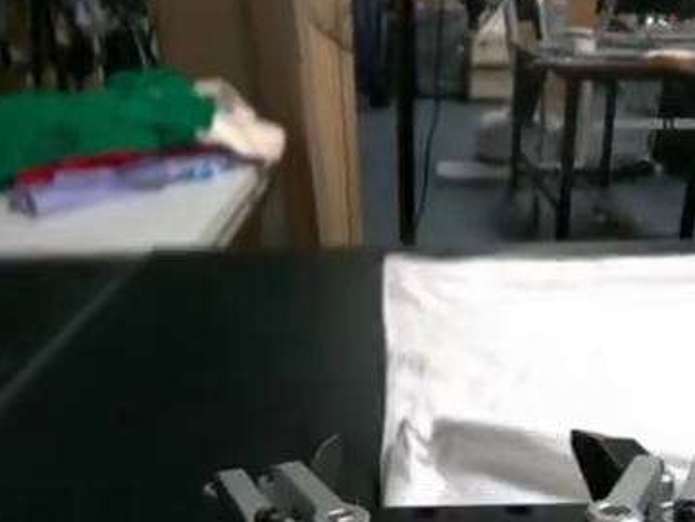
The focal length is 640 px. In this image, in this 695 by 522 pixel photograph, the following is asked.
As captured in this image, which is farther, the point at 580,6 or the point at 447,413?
the point at 580,6

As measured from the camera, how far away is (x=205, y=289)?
488mm

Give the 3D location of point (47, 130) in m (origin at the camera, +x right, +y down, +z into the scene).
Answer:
(-0.338, -0.148, 0.783)

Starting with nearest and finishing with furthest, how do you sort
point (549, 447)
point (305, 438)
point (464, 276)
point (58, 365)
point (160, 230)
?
1. point (549, 447)
2. point (305, 438)
3. point (58, 365)
4. point (464, 276)
5. point (160, 230)

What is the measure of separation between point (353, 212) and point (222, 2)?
720 mm

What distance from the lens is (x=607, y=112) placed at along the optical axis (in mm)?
3251

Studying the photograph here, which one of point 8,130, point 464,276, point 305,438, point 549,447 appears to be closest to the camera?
point 549,447

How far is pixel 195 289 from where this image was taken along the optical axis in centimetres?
48.9

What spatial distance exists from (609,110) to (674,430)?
3.297 metres

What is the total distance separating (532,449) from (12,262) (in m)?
0.461

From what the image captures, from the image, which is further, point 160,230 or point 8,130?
point 8,130

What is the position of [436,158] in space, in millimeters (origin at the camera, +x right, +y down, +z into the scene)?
(572, -643, 4020)

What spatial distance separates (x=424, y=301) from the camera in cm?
44.5

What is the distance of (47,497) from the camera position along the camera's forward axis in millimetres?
299

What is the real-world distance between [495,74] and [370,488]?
6.094m

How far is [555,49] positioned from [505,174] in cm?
129.3

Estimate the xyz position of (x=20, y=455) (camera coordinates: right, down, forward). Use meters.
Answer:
(-0.159, 0.096, 0.328)

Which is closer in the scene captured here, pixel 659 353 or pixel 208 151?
pixel 659 353

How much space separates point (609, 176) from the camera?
10.986 feet

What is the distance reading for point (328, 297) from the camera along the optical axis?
46.4 centimetres

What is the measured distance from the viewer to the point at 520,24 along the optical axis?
3.894 metres

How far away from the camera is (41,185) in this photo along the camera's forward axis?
0.709 meters

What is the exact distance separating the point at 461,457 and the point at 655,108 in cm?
429.2
